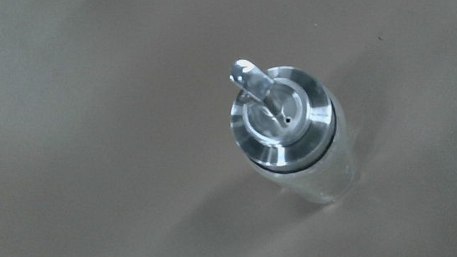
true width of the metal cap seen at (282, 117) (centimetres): 5
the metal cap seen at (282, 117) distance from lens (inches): 7
